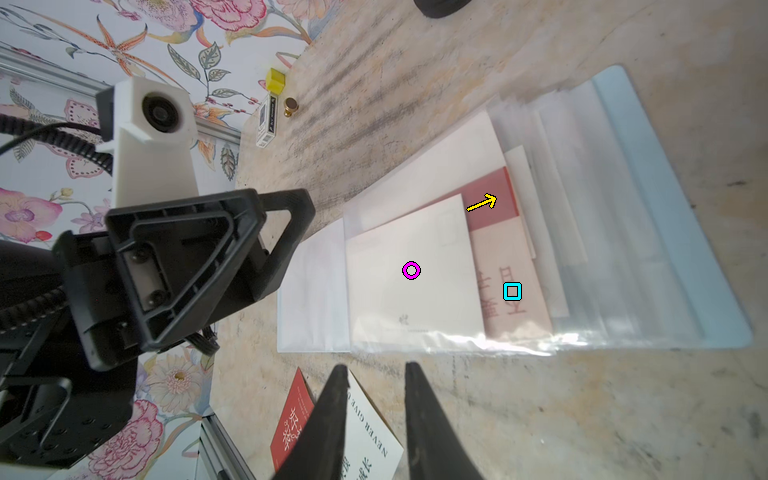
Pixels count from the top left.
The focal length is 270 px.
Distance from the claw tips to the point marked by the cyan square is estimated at 10.0 cm.
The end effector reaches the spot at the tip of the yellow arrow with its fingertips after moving 7.4 cm to the right, 2.9 cm up and 9.7 cm forward.
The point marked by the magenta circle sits 21.3 cm from the camera.
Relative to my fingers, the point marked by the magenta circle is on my right.
